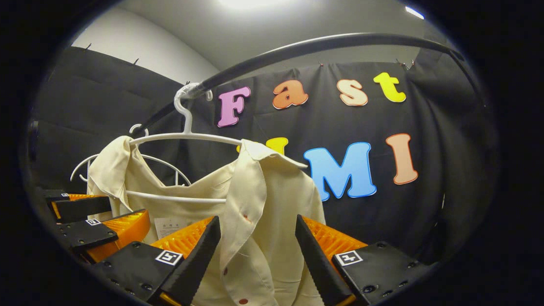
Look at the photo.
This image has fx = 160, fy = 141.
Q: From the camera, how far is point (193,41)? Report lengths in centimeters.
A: 174 centimeters
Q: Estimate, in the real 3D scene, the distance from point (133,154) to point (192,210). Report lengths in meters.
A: 0.13 meters
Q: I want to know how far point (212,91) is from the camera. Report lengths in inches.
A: 46 inches
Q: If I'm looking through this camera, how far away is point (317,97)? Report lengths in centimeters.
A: 85 centimeters
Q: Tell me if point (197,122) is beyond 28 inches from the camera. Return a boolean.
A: True
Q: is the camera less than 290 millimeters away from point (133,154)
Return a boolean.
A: True
